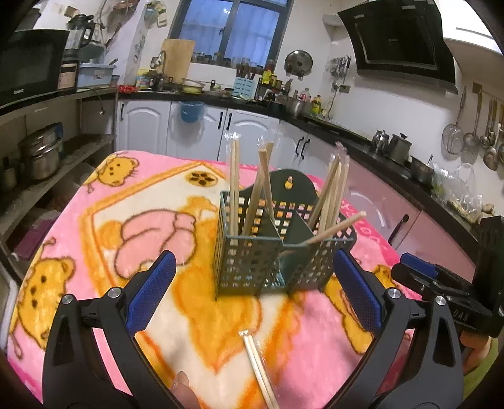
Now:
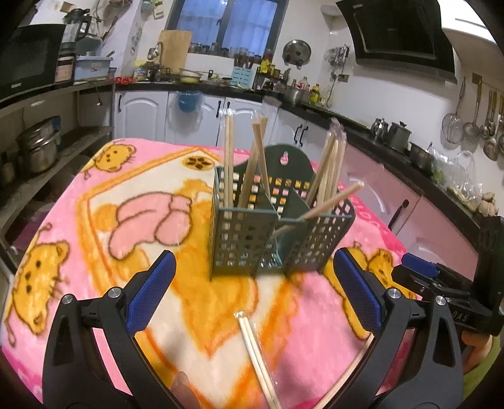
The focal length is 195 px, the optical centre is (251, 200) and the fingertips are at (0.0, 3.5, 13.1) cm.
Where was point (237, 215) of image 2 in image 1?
[243, 243]
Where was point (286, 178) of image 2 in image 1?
[290, 202]
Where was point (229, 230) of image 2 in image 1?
[235, 255]
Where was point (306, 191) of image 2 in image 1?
[309, 213]
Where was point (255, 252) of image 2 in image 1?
[260, 275]
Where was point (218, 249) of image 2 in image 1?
[224, 272]
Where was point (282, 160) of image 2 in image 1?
[287, 184]
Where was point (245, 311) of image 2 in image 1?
[249, 329]
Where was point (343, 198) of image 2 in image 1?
[345, 227]
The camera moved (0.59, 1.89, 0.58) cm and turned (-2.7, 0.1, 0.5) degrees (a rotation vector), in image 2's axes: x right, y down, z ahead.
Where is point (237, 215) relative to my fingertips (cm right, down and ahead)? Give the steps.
Match in image 1: (243, 243)
Lens distortion: small
Without the rotation = (243, 243) rotated by (2.7, -0.1, -0.5) degrees = (243, 234)
Parallax in y = 234 - 215 = 19 px
Pixels from centre = 234 - 200 = 34 px
Depth = (focal length · move down - pixels from centre · move ahead) / parallax = (195 · 1.89 - 34 · 0.58) / 19 = (368.55 - 19.72) / 19 = 348.83 / 19 = 18.4 cm
Right of the camera = (x - centre x) · depth / focal length = (237 - 251) · 18.4 / 195 = -1.3 cm
Down from the camera = (y - centre y) · depth / focal length = (215 - 200) · 18.4 / 195 = 1.4 cm
From the fingertips = (right, down, depth) - fingertips = (-1.3, 1.4, 18.4) - (0.0, 3.5, 13.1) = (-1.3, -2.1, 5.3) cm
Between the fingers? no
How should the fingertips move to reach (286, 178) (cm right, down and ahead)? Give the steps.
Match in image 1: (290, 202)
Lens distortion: small
Without the rotation = (290, 202) rotated by (2.7, -0.1, -0.5) degrees = (290, 192)
Parallax in y = 192 - 178 = 14 px
Pixels from centre = 192 - 200 = -8 px
Depth = (focal length · move down - pixels from centre · move ahead) / parallax = (195 · 1.89 - (-8) · 0.58) / 14 = (368.55 - (-4.64)) / 14 = 373.19 / 14 = 26.7 cm
Right of the camera = (x - centre x) · depth / focal length = (286 - 251) · 26.7 / 195 = 4.8 cm
Down from the camera = (y - centre y) · depth / focal length = (178 - 200) · 26.7 / 195 = -3.0 cm
From the fingertips = (right, down, depth) - fingertips = (4.8, -3.0, 26.7) - (0.0, 3.5, 13.1) = (4.8, -6.5, 13.6) cm
Between the fingers? no
